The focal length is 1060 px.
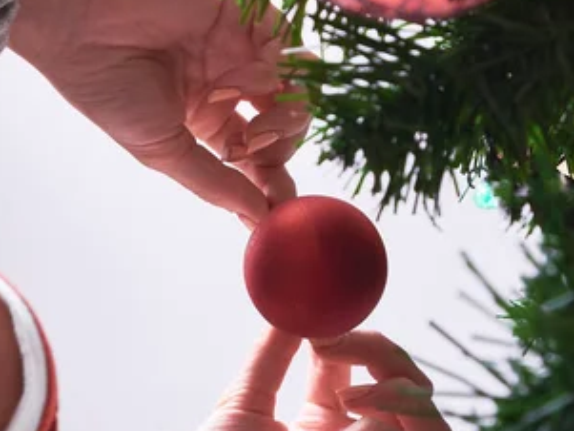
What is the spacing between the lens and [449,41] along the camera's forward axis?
337mm

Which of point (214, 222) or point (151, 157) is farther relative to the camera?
point (214, 222)

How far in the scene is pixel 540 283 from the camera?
0.79ft

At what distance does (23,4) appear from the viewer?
59cm

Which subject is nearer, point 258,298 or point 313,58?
point 313,58

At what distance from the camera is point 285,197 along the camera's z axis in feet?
1.92

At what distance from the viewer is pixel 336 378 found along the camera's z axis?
24.3 inches

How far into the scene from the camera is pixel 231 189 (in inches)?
23.1

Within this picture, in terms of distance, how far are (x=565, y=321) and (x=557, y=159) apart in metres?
0.22

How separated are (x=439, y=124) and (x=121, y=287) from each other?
0.82 meters

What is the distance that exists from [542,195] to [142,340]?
86cm

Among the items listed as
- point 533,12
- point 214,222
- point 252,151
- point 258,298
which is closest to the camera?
point 533,12

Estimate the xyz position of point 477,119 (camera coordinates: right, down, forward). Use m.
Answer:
(0.06, -0.03, 0.33)

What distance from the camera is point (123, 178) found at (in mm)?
1105

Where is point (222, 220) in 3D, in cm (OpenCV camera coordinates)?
(-6, 0, 106)

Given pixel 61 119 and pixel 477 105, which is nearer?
pixel 477 105

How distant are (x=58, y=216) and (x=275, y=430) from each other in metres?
0.58

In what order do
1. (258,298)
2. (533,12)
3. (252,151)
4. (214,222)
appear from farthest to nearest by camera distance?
(214,222), (252,151), (258,298), (533,12)

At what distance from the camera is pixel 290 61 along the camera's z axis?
33cm

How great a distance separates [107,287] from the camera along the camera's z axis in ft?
3.64

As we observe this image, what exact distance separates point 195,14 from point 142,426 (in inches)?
24.0

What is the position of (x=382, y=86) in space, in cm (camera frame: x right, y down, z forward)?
(3, -4, 32)
